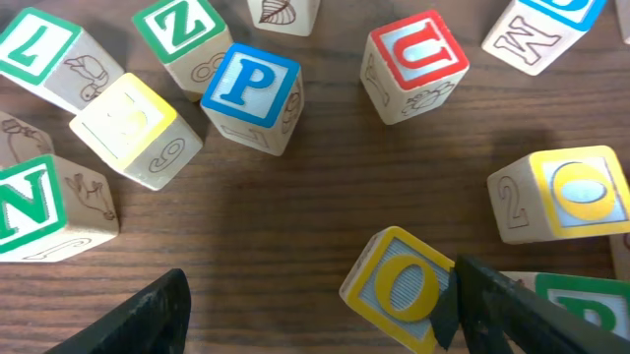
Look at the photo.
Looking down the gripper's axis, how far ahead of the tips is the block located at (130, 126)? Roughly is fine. approx. 4cm
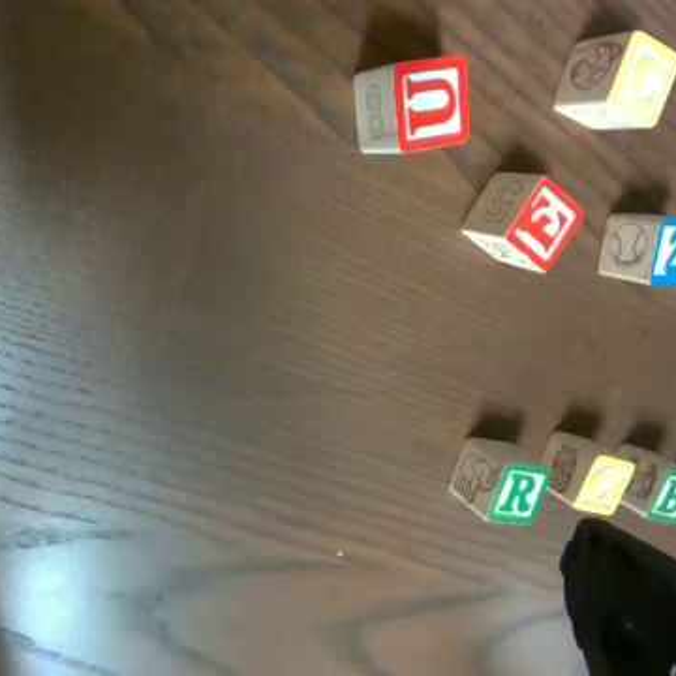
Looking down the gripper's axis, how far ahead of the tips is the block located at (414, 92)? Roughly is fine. approx. 16cm
